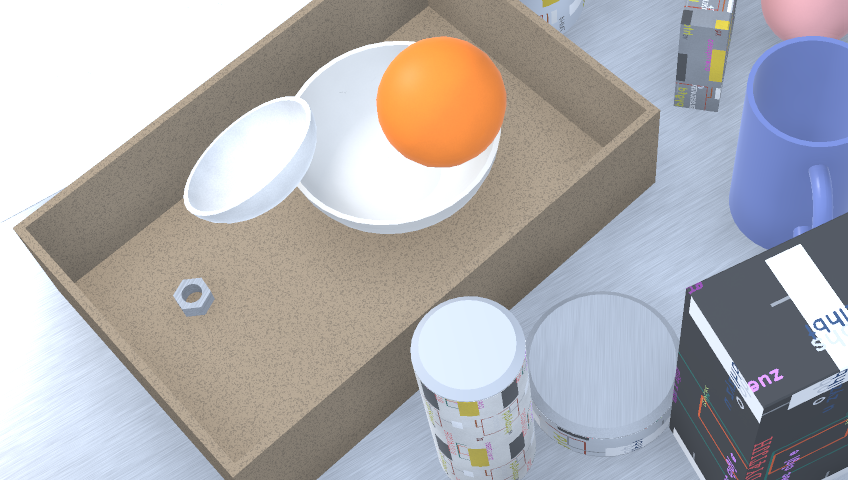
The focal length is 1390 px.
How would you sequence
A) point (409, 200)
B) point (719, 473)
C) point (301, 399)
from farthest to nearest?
point (409, 200)
point (301, 399)
point (719, 473)

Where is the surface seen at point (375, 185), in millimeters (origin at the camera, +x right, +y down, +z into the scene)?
(-29, -33, 830)

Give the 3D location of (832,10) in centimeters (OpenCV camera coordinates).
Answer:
(23.8, -13.4, 80.7)

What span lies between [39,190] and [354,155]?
1287 millimetres

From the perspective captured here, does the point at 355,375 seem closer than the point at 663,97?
Yes

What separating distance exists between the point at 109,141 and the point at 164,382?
132.2 centimetres

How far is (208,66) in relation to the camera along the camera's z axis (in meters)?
2.10

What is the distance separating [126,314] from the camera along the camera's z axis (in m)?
0.81

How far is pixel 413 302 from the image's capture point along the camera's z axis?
2.603 feet

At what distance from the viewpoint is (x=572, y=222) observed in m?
0.77

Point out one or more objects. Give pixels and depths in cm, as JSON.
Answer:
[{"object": "nut", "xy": [189, 289], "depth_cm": 80.7}, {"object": "mug", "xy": [781, 162], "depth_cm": 71.1}]

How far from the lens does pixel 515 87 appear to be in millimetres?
859

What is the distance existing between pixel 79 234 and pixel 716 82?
380 mm

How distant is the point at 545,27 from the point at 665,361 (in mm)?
204

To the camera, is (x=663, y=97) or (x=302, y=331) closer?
(x=302, y=331)

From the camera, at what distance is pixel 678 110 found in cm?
84.1

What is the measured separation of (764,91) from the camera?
2.458 ft

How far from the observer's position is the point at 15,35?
2.17 metres
